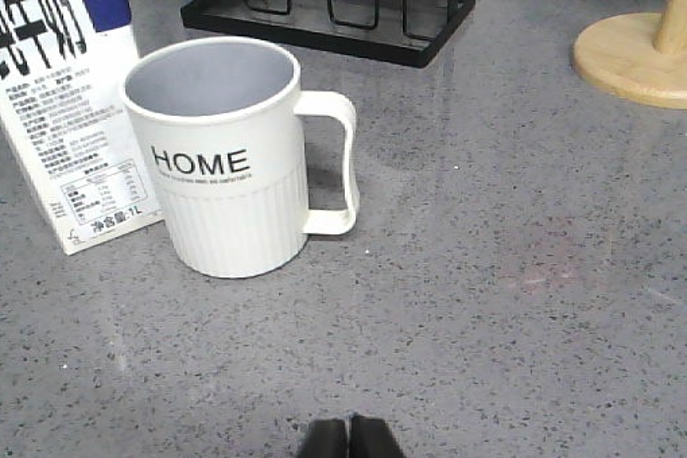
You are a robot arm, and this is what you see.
the cup @ [224, 148]_width = 10.2 centimeters
